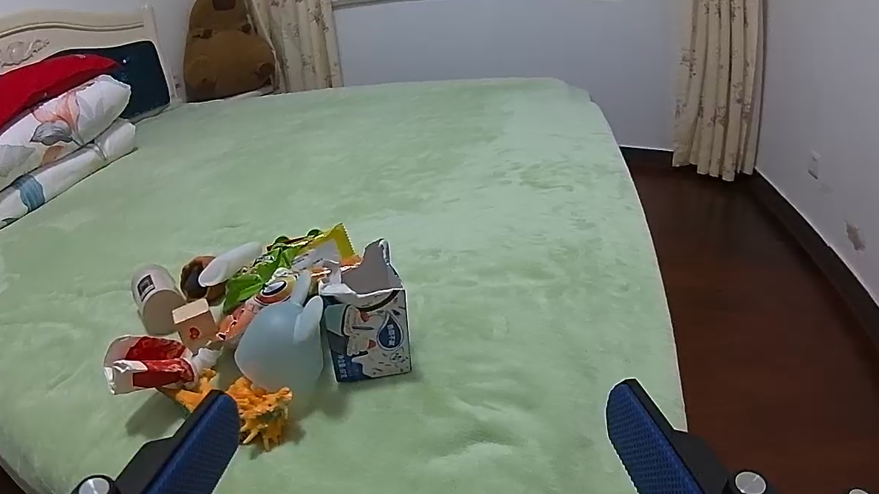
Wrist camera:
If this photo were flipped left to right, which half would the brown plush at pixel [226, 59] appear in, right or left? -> right
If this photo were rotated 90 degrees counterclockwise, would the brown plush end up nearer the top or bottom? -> bottom
